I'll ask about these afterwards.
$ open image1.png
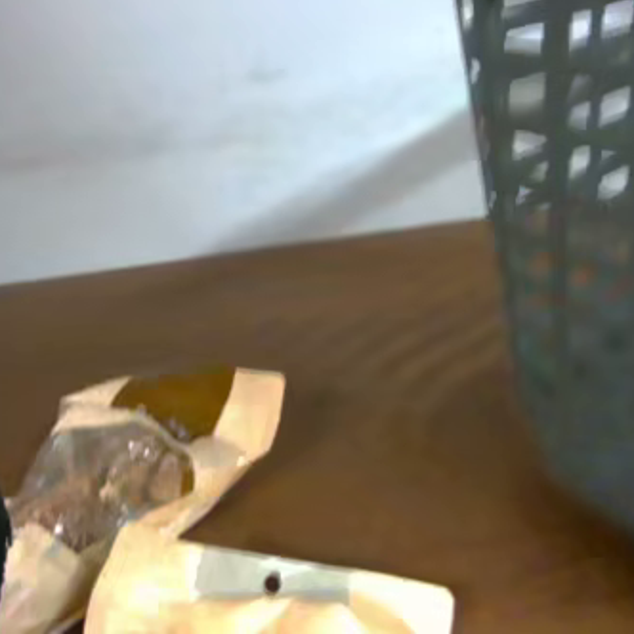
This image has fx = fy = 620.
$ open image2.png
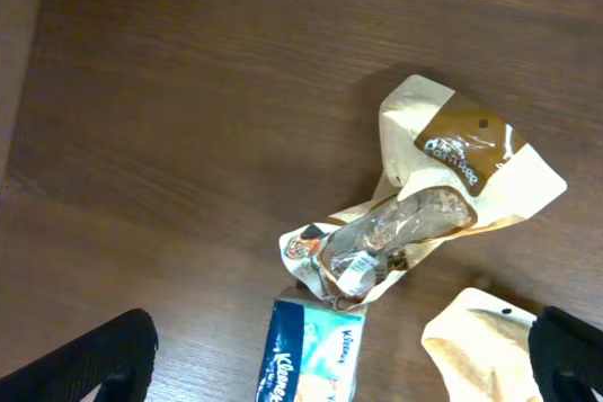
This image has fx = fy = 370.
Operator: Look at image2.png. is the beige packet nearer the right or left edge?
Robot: right
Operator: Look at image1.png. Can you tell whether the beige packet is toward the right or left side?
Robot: left
